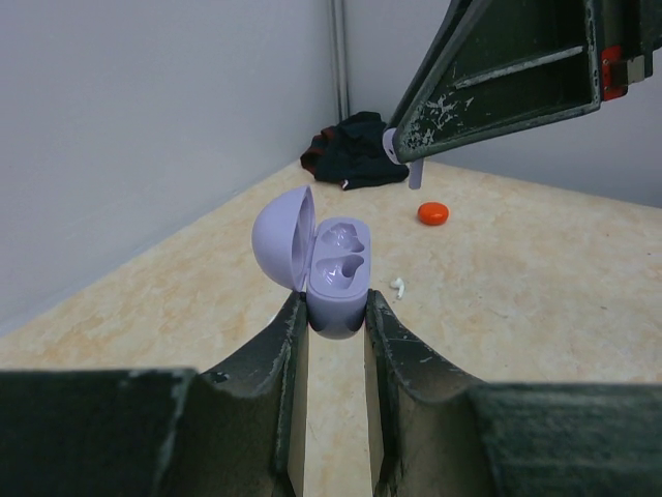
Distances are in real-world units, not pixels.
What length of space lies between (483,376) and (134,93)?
0.59 m

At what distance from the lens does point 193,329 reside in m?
0.50

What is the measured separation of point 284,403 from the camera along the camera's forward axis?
3.46 inches

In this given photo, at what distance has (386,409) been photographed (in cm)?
8.6

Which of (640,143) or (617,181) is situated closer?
(640,143)

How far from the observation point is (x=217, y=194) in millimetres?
752

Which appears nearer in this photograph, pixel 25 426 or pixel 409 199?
pixel 25 426

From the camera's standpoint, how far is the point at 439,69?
0.16 metres

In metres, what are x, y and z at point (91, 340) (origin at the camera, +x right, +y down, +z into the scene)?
(-0.305, 0.113, 0.500)

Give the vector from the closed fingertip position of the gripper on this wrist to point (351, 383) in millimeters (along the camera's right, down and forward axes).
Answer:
(15, 121, 273)

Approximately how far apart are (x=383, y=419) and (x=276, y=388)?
29mm

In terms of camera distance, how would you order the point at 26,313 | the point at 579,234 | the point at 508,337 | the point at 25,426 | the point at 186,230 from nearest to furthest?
the point at 25,426, the point at 508,337, the point at 26,313, the point at 579,234, the point at 186,230

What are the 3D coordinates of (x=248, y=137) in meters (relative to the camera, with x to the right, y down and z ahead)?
(-0.167, -0.213, 0.768)

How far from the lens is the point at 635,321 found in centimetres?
45.8

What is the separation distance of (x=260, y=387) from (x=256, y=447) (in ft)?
0.03

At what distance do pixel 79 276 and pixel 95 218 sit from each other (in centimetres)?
8.9

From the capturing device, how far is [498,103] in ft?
0.54

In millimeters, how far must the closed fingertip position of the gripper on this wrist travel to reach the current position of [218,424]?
103

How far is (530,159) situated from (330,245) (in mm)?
738

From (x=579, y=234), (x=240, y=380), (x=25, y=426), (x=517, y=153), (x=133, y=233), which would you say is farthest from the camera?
(x=517, y=153)

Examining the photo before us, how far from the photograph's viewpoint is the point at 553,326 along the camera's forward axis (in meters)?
0.46

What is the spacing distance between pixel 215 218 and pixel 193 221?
0.129ft

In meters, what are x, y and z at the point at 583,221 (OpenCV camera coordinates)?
(0.387, -0.044, 0.625)

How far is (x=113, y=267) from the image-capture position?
61.7 cm

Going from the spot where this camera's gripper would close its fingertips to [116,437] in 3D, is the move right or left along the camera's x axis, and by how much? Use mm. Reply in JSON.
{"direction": "left", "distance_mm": 18}

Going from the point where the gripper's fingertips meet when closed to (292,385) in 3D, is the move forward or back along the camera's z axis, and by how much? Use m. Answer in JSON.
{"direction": "back", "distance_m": 0.052}
